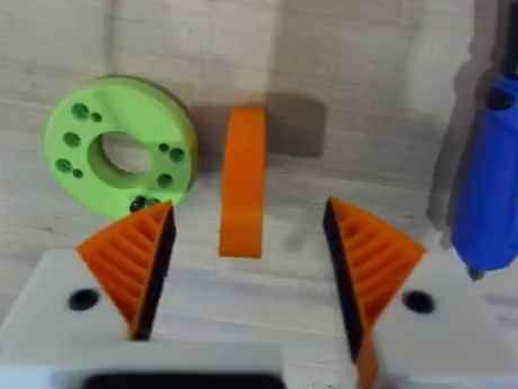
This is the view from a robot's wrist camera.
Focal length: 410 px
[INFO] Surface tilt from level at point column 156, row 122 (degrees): 1°
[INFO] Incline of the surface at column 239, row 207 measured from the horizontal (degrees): 54°
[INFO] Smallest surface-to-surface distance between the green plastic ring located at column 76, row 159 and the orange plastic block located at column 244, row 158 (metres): 0.022 m
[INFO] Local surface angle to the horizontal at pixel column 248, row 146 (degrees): 75°
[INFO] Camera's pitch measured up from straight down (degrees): 32°
